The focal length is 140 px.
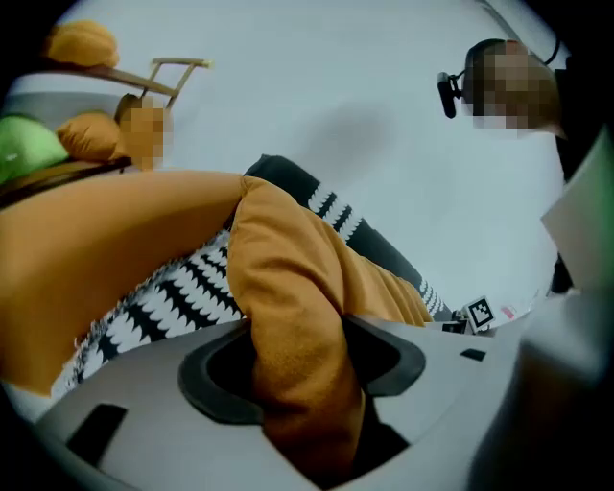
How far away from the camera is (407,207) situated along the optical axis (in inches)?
18.55

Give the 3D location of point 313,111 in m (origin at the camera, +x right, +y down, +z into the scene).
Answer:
(0.031, -0.443, 0.376)

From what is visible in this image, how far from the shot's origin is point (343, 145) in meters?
0.414

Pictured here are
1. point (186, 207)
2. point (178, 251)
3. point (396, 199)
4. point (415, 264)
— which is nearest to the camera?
point (186, 207)

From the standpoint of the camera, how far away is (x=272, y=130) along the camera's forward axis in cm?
41.0

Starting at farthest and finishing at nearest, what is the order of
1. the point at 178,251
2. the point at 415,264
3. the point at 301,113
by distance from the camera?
the point at 415,264, the point at 301,113, the point at 178,251

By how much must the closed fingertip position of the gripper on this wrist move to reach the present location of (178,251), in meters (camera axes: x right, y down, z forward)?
(-0.255, -0.042, 0.124)

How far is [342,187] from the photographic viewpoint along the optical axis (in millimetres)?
470

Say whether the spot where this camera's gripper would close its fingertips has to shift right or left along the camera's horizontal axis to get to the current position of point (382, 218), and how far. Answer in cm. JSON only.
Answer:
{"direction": "right", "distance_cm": 28.4}

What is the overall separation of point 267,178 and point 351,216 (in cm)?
29.4

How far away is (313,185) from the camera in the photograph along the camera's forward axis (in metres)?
0.435

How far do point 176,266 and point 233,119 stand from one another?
0.526 meters

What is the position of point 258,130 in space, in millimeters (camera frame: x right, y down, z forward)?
(-156, -398, 411)

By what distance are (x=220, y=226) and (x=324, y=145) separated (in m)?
0.410

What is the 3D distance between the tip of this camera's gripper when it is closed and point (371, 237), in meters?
0.448

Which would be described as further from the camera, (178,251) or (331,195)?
(331,195)

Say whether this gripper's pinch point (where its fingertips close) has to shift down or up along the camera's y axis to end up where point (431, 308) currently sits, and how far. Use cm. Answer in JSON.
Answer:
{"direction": "down", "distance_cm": 25.9}

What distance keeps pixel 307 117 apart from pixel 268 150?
17.3 cm

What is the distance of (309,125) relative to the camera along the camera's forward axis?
0.396 m

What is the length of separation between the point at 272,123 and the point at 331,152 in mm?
226

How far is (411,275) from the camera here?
0.519m

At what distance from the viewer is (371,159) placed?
42.3cm

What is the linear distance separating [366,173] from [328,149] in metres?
0.153

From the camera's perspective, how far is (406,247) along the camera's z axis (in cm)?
53.3

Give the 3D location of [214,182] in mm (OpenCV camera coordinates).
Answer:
(-185, -131, 258)

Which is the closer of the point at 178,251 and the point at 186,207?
the point at 186,207

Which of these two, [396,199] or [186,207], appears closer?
[186,207]
